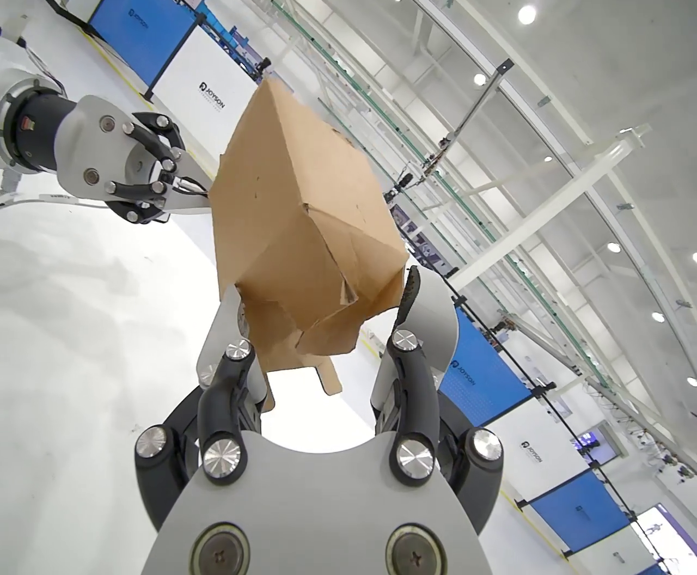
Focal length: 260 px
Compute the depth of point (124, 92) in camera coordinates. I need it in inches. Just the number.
94.1
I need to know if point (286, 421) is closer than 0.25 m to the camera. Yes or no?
no
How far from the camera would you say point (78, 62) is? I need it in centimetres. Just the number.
205.8
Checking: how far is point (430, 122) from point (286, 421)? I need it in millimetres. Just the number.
5212
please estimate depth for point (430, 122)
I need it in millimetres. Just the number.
4367
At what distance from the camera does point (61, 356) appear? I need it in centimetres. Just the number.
24.7
